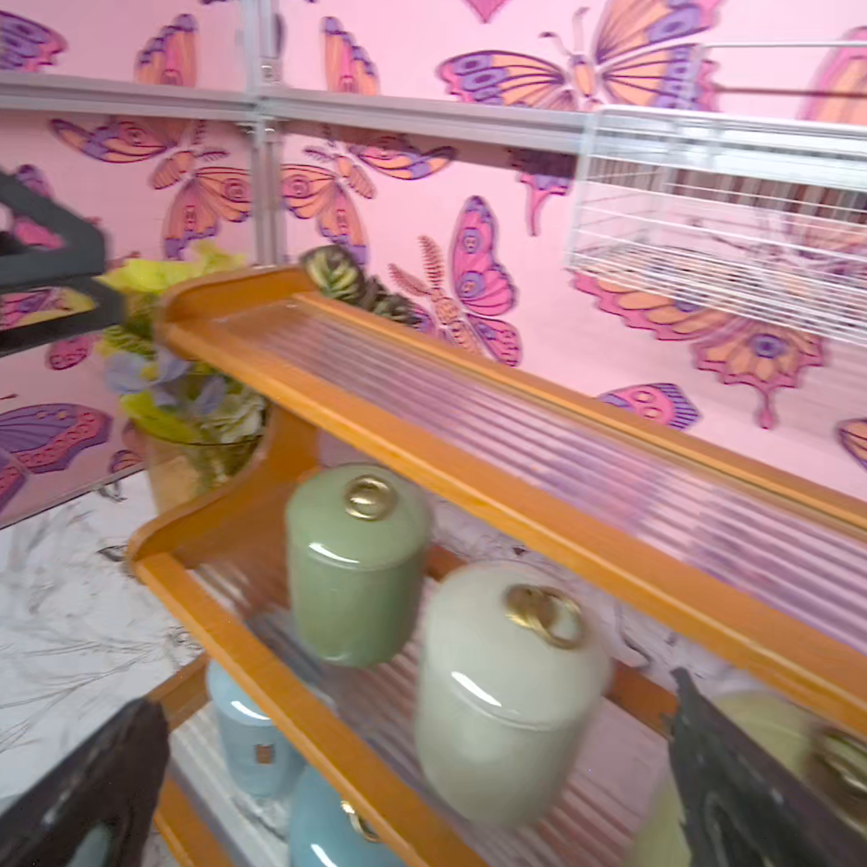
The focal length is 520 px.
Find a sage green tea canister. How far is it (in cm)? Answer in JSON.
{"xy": [356, 511], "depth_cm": 25.4}
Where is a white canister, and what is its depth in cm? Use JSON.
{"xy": [516, 667], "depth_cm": 19.6}
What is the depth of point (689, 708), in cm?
9.0
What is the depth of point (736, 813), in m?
0.077
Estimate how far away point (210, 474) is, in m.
0.453
